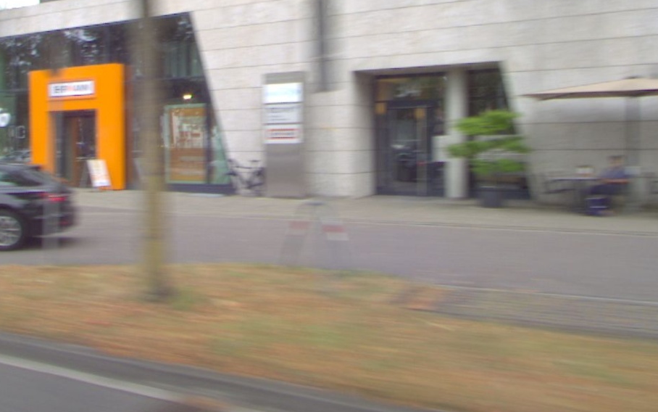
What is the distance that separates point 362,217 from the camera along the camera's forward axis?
16.0 metres

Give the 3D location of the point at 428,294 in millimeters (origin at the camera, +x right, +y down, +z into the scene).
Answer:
(1098, 949, 8373)

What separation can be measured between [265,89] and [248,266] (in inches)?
436

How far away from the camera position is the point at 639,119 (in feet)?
55.5

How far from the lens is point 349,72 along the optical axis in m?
19.6

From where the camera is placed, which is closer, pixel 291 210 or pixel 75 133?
pixel 291 210

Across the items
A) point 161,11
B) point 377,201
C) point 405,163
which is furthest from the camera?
point 405,163

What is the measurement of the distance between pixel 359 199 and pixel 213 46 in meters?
6.36

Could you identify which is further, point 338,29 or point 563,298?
point 563,298

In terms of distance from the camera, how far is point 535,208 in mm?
17609

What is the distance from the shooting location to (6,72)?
39.5 m

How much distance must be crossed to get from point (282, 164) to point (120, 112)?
6591 millimetres

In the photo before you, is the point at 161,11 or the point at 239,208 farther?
the point at 239,208

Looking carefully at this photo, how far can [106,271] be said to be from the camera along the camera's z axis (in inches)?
344

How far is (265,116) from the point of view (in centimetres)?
2005

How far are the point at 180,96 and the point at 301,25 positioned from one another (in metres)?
17.6

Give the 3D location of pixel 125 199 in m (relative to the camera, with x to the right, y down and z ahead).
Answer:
(-5.94, -0.18, 20.17)

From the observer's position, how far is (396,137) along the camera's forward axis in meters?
23.3

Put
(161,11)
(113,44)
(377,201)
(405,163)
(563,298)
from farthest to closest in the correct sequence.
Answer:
(113,44), (405,163), (377,201), (563,298), (161,11)

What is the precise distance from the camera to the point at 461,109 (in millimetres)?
19340

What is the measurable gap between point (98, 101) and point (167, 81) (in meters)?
17.6

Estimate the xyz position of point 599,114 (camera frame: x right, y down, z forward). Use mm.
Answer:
(6129, -2041, 17270)

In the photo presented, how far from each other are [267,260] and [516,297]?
13.1ft
